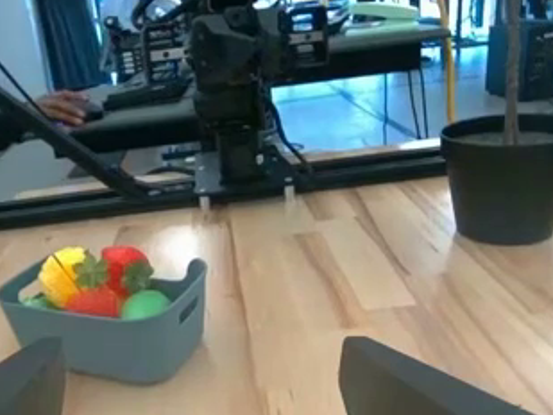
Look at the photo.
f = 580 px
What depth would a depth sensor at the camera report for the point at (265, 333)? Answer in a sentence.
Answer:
Measured from the camera, the point at (265, 333) is 0.452 m away.
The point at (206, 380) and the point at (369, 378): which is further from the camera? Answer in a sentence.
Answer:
When the point at (206, 380) and the point at (369, 378) are compared by camera distance, the farther is the point at (206, 380).
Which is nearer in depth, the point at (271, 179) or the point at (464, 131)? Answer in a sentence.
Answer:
Comparing how far the point at (271, 179) and the point at (464, 131) are from the camera, the nearer is the point at (464, 131).
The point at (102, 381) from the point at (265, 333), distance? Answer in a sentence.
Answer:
distance from the point at (102, 381) to the point at (265, 333) is roughly 0.131 m
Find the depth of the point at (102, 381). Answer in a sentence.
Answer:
Seen from the camera, the point at (102, 381) lies at a depth of 0.399 m.
